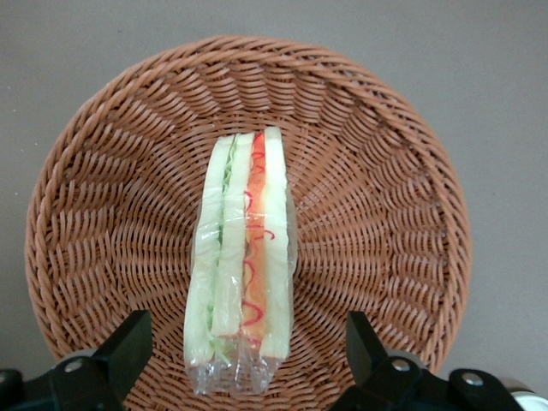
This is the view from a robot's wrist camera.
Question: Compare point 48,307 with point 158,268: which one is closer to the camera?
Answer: point 48,307

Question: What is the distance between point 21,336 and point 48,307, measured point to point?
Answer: 10 cm

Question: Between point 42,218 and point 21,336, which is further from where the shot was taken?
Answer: point 21,336

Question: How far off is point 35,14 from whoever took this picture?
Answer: 25 cm

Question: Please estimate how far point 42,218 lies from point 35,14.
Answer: 16 cm

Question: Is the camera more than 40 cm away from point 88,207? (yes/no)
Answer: no

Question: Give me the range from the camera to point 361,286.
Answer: 26 cm

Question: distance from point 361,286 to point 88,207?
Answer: 21 cm

